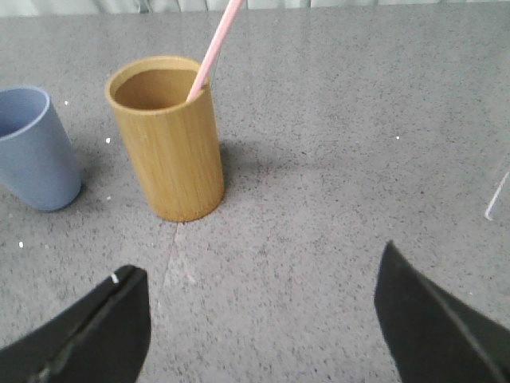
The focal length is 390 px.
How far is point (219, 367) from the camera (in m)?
0.292
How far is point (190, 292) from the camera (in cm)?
33.3
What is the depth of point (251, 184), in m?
0.411
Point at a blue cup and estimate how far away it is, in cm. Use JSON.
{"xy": [40, 171], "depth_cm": 35.4}
